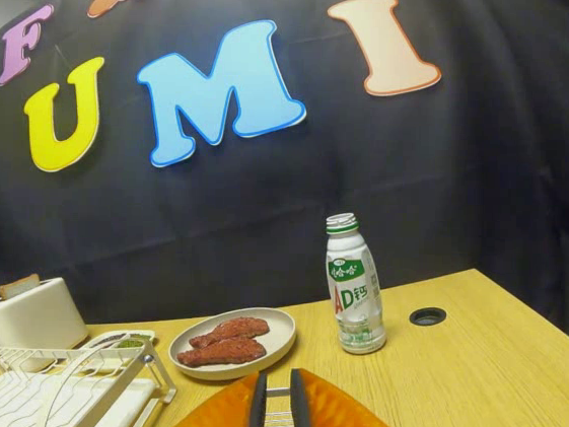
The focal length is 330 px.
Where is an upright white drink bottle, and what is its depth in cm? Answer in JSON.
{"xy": [357, 285], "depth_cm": 38.3}
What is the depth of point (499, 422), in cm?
20.0
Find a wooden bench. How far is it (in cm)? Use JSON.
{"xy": [517, 392], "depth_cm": 22.9}
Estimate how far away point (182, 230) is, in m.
0.684
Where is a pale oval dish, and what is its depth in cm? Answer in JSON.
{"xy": [273, 333], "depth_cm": 51.5}
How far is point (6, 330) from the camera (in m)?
0.429
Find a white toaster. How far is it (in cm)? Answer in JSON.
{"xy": [31, 315], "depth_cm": 49.6}
